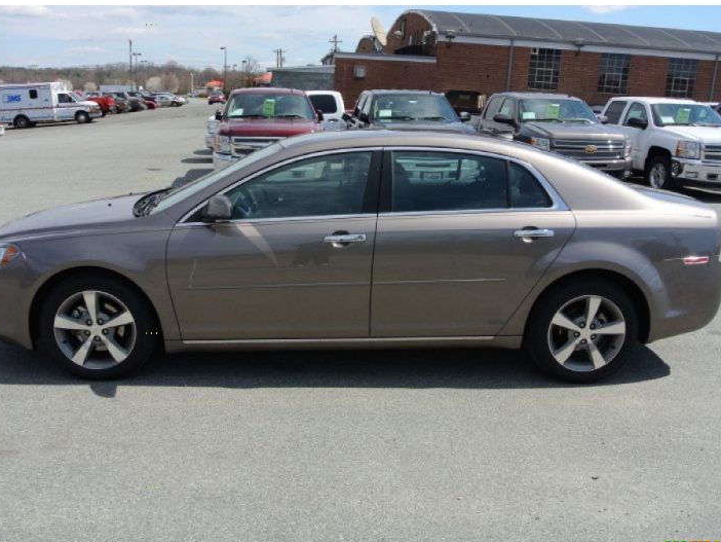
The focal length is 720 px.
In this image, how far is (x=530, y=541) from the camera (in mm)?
3115

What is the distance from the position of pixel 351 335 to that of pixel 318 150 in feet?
3.99

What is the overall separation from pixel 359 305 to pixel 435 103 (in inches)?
422

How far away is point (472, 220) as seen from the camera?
4.62 meters

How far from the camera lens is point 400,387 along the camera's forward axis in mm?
4720

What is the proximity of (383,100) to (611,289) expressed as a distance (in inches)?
417

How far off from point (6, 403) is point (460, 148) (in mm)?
3257

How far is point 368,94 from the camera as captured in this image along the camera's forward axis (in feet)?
51.6

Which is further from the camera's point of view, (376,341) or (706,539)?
(376,341)

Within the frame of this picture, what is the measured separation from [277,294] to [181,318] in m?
0.64

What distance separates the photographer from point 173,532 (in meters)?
3.11

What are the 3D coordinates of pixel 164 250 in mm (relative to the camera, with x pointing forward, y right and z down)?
(4495, -1220, -128)

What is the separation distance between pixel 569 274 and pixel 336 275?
151cm

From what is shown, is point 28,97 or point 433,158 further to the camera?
point 28,97

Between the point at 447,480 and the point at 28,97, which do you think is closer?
the point at 447,480

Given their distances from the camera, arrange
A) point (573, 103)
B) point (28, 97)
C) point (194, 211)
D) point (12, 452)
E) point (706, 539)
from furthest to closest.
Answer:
point (28, 97) → point (573, 103) → point (194, 211) → point (12, 452) → point (706, 539)

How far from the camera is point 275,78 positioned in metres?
50.8

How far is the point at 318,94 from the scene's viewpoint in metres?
20.6

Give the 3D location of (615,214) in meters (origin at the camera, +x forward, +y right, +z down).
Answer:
(4.74, 1.66, -0.37)

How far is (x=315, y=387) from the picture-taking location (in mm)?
4686

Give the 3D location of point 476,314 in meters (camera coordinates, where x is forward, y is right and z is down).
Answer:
(4.68, 0.75, 0.28)

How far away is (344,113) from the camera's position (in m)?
19.3

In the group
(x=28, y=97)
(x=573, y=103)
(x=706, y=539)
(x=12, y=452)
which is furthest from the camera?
(x=28, y=97)
